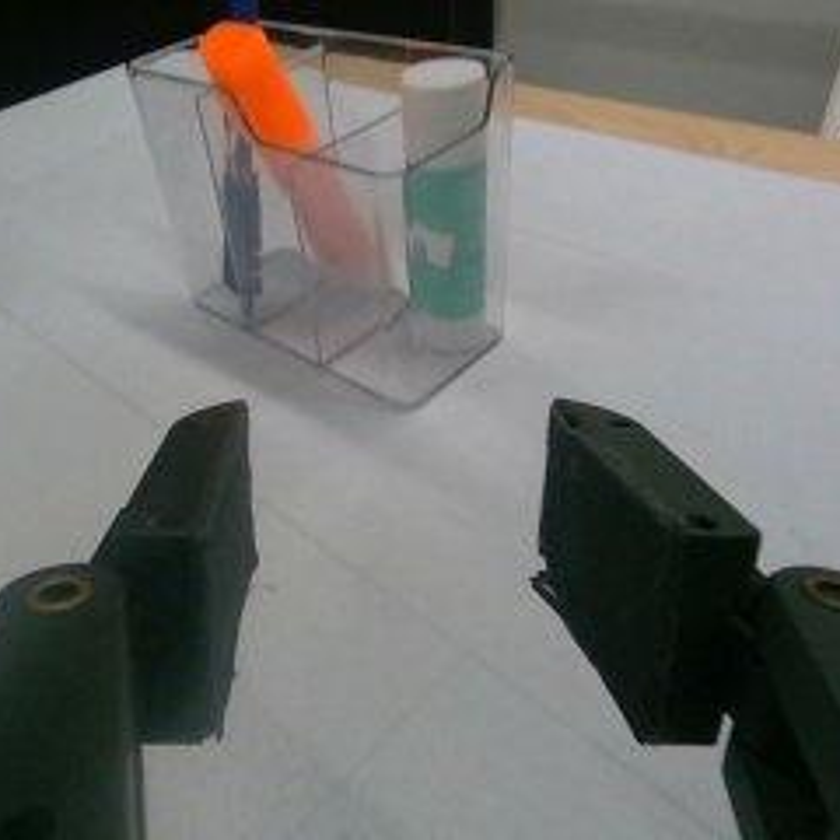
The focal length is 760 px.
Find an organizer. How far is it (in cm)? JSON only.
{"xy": [344, 232], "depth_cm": 23.0}
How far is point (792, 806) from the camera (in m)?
0.062
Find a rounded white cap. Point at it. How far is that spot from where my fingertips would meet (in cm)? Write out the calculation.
Where the fingertips would meet: at (391, 463), depth: about 11.2 cm
Rounded white cap: at (442, 82), depth: about 22.2 cm
Forward = object depth - fingertip depth = 22.2 - 11.2 = 11.0 cm
Right of the fingertips: about 2.4 cm
Down from the fingertips: about -10.5 cm
Total distance = sqrt(forward^2 + right^2 + down^2) = sqrt(11.0^2 + 2.4^2 + (-10.5)^2) = 15.4 cm
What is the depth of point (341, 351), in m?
0.269
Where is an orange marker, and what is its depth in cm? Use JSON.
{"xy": [243, 61], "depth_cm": 22.4}
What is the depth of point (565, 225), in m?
0.344
